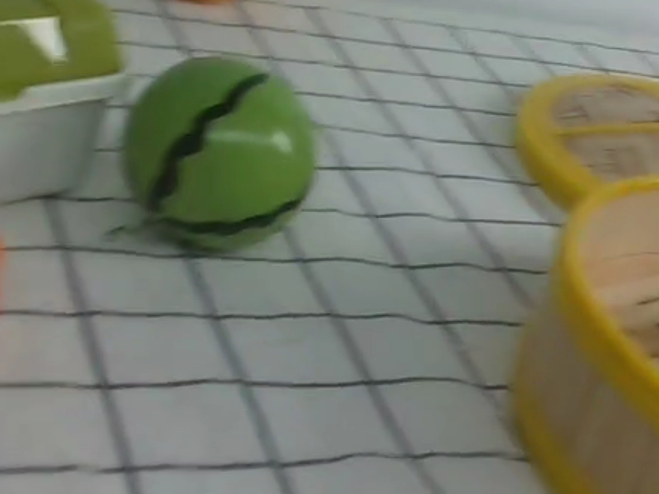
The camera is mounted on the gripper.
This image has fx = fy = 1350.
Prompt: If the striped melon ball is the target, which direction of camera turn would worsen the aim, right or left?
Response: Right

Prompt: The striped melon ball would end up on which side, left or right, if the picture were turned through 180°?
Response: Right

